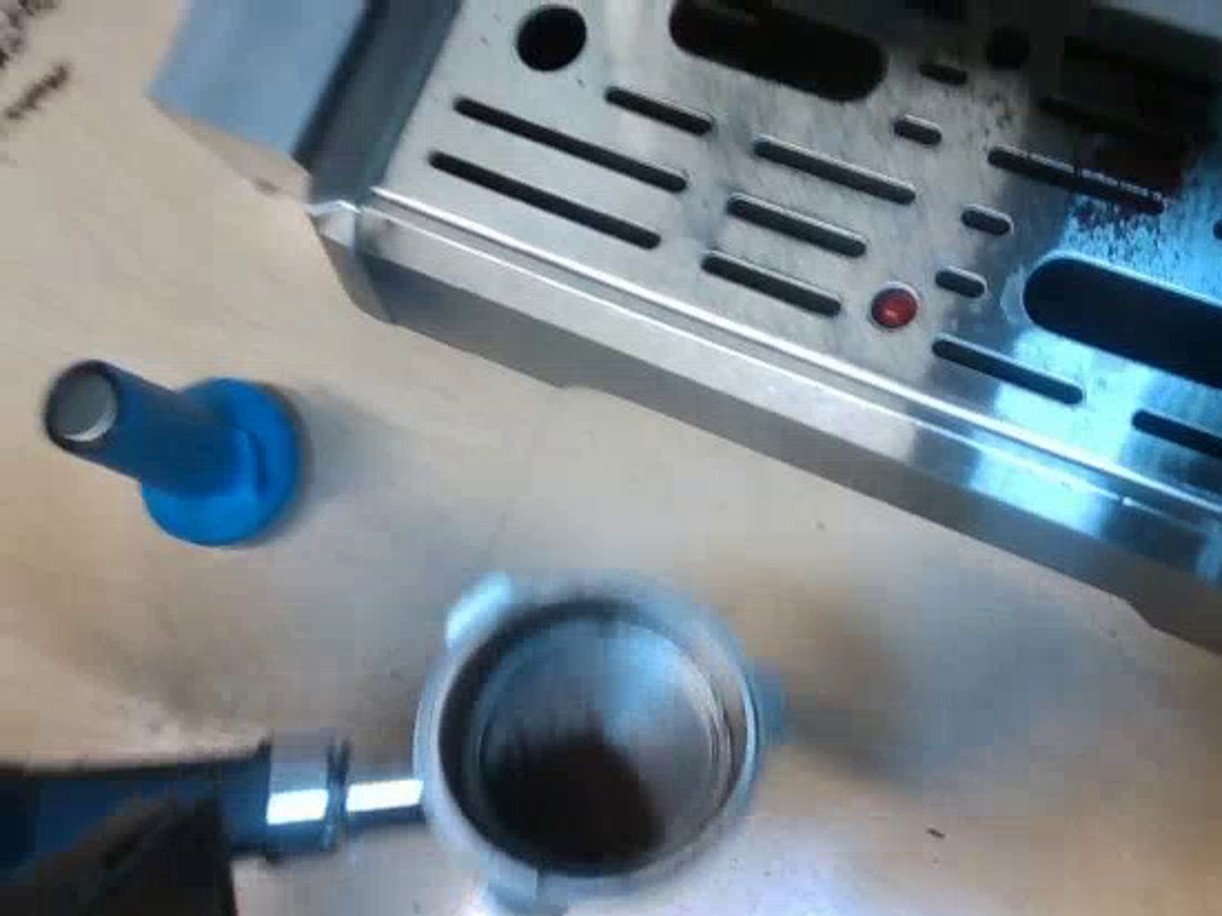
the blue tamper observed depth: 37.9 centimetres
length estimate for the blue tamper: 7.3 centimetres
